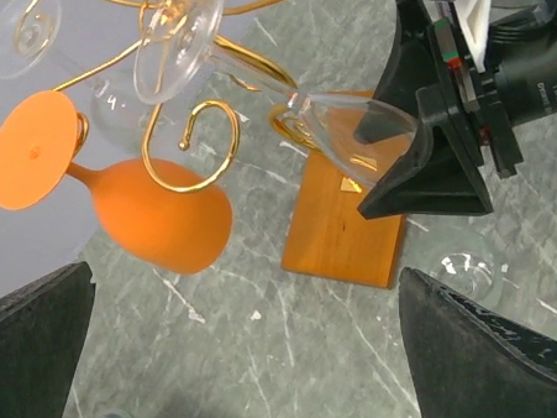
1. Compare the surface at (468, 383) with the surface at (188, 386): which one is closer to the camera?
surface at (468, 383)
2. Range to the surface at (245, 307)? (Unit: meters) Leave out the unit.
0.597
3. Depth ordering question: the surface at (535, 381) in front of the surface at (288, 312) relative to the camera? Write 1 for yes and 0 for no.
1
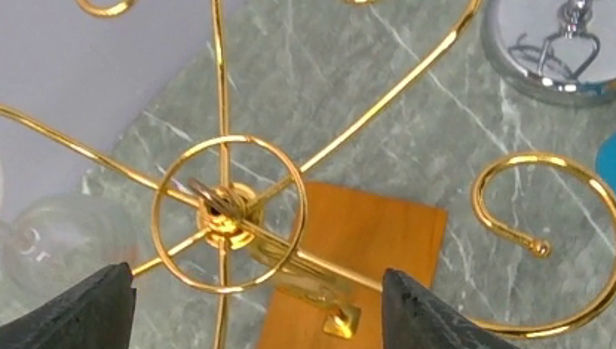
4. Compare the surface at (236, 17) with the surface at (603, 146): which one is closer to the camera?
surface at (603, 146)
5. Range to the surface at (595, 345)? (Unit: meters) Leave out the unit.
0.485
